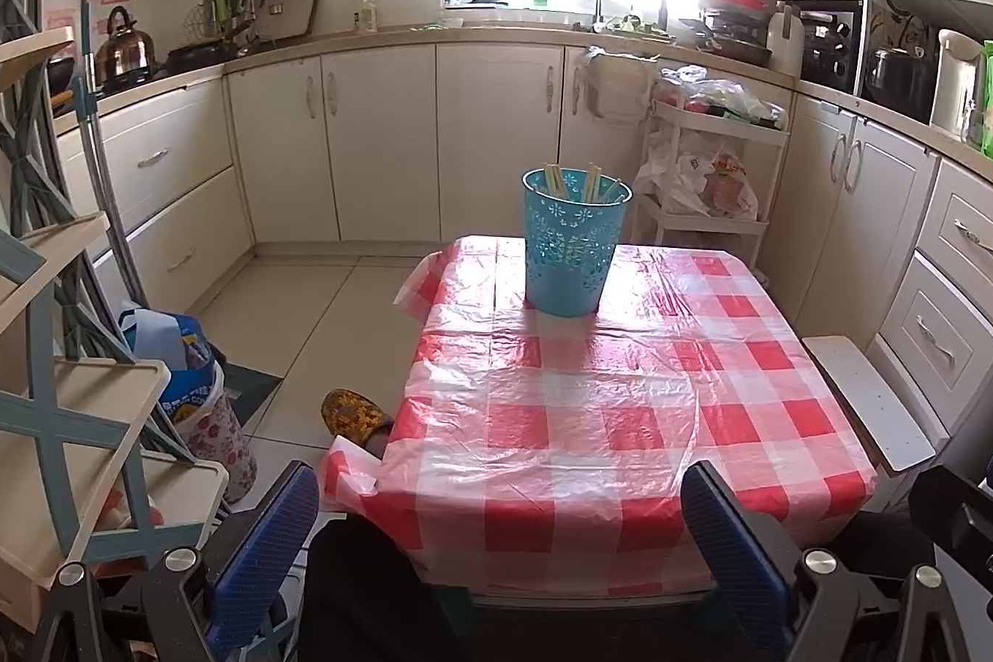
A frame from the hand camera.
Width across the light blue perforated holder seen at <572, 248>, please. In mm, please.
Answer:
111 mm
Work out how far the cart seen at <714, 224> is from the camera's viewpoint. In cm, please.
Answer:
110.1 cm
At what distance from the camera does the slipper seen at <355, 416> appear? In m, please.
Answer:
0.860 m
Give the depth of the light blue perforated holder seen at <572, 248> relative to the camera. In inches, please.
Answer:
19.5 in
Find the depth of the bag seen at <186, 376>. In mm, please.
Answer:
598 mm
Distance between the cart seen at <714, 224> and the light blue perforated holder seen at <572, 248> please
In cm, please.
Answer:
81.8 cm
